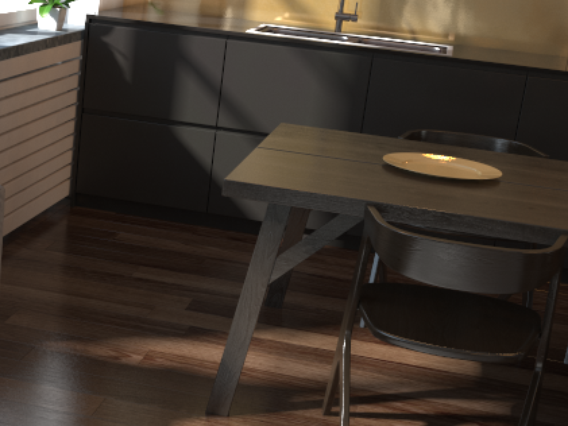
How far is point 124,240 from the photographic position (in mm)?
5056

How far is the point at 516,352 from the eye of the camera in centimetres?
304

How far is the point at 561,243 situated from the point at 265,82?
244 centimetres

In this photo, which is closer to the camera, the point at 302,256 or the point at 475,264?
the point at 475,264

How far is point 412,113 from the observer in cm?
520

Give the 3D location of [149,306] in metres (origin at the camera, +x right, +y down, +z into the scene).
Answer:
(-0.48, 0.33, 4.24)

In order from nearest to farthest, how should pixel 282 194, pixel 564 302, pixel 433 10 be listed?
pixel 282 194
pixel 564 302
pixel 433 10

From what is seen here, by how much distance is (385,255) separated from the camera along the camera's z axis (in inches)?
118

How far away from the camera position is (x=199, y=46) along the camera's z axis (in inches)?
207

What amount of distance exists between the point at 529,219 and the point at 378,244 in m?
0.45

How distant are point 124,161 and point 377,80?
118 cm

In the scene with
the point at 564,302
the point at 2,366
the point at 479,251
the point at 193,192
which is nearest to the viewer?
the point at 479,251

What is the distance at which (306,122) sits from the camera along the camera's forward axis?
5.27m

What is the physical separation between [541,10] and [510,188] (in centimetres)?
235

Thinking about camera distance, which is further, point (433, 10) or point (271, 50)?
point (433, 10)

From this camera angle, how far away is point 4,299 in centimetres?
410

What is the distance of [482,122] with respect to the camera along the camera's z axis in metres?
5.17

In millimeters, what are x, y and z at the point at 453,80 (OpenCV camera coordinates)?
(697, -548, 5151)

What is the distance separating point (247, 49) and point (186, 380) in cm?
205

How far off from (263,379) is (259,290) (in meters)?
0.47

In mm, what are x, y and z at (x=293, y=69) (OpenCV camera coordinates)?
(34, -615, 5230)

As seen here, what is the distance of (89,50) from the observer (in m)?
5.33

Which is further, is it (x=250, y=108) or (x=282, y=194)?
(x=250, y=108)
